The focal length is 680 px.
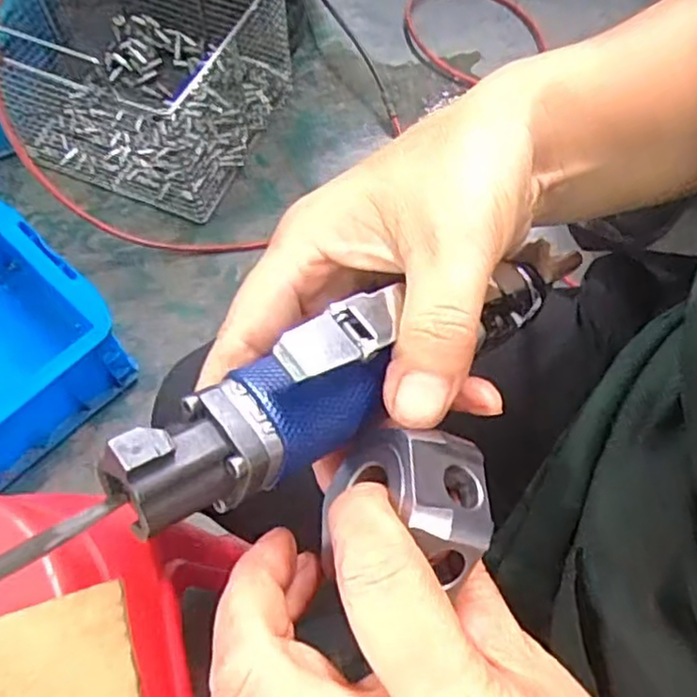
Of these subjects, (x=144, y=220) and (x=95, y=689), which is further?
(x=144, y=220)

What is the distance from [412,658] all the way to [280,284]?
10.7 centimetres

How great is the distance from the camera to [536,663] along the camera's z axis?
0.562 feet

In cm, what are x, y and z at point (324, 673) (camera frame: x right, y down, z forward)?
(-0.5, 7.3, 15.3)

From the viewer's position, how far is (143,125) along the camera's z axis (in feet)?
3.398

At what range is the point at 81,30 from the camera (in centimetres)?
112.8

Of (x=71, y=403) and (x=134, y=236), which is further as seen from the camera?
(x=134, y=236)

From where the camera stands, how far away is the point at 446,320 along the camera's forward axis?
0.567 feet

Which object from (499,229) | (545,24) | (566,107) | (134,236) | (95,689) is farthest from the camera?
(545,24)

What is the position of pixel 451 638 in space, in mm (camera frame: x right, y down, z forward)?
(22, 61, 142)

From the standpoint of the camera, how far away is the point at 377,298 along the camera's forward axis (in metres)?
0.188

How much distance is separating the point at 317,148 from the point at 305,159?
2.8cm

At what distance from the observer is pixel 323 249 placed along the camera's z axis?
0.199 metres

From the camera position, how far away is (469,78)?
1113 mm

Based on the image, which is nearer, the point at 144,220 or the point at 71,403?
the point at 71,403

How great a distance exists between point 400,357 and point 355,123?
979 mm

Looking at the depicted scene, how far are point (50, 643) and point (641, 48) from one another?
32.0 centimetres

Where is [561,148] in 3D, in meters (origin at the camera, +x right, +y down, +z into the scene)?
(0.073, -0.068, 0.232)

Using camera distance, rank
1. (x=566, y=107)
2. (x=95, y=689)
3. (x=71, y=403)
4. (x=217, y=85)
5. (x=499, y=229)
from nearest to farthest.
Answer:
(x=499, y=229) < (x=566, y=107) < (x=95, y=689) < (x=71, y=403) < (x=217, y=85)

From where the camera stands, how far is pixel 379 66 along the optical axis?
1.109 m

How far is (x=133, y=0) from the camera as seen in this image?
1.105 meters

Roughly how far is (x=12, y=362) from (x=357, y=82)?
2.195 feet

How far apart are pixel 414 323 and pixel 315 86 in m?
1.031
